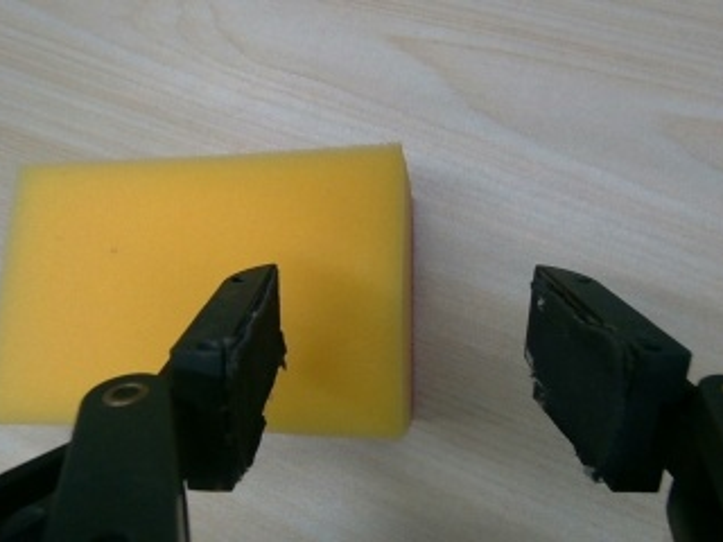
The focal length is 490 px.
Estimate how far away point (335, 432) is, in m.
0.11
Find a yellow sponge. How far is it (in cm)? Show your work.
Pixel: (136, 231)
Opposite edges: (1, 290), (410, 290)
Apparent size = 410 − 1 = 409 px
Real size ≈ 10.7 cm
Distance from the camera = focal length × real size ÷ apparent size = 490 × 10.7 ÷ 409 = 12.8 cm
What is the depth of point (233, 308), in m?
0.08
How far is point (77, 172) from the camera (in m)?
0.13
